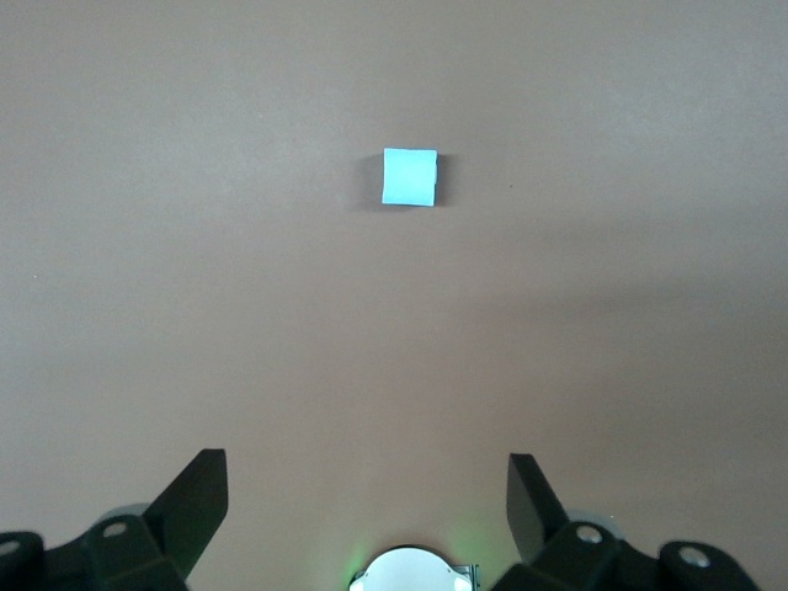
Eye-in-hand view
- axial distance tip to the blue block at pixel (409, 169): 0.390m
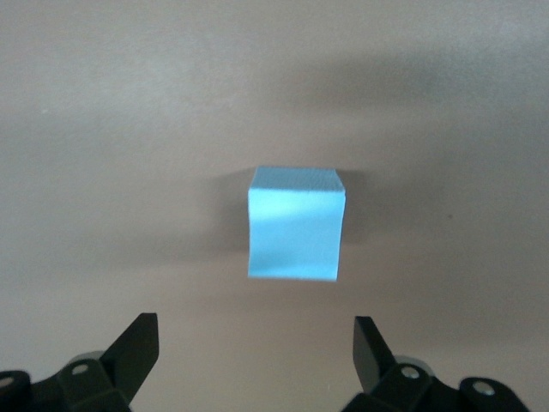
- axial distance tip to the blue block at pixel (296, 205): 0.036m
